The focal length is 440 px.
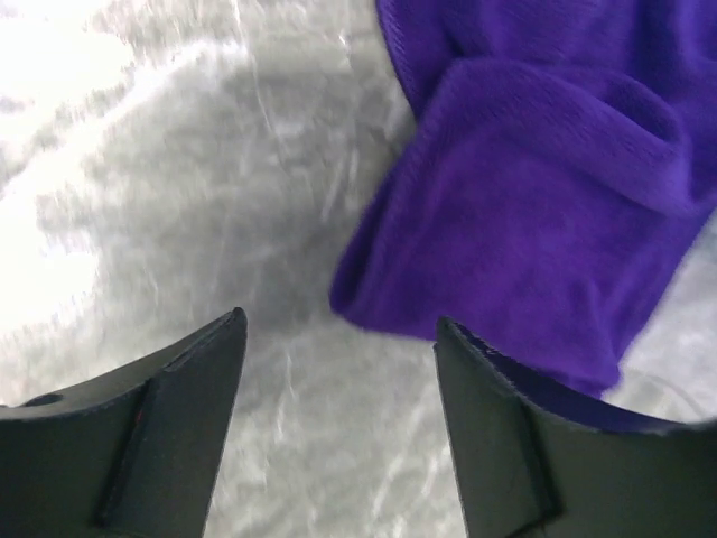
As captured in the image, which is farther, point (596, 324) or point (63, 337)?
point (596, 324)

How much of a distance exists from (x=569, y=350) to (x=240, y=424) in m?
0.16

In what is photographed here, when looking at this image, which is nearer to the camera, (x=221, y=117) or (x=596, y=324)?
(x=221, y=117)

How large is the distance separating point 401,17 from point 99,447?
15.2 cm

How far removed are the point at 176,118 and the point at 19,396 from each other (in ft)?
0.36

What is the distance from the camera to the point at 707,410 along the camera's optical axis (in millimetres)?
335

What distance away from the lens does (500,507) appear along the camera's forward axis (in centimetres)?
7.9

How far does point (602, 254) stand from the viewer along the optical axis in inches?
8.47

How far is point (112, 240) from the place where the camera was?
0.471ft

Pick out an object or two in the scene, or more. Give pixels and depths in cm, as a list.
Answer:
- towel [538, 191]: 18.7 cm

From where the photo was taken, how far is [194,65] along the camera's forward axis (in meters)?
0.14

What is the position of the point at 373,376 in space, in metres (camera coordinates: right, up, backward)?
(0.008, -0.048, -0.203)

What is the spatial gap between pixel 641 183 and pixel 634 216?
5.0 centimetres

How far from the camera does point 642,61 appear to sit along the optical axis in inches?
7.39

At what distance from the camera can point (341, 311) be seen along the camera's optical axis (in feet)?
0.59

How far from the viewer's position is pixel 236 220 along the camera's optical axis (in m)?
0.16

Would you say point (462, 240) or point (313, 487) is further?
point (313, 487)

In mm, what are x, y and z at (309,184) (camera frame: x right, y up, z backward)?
(-17, 32, -161)
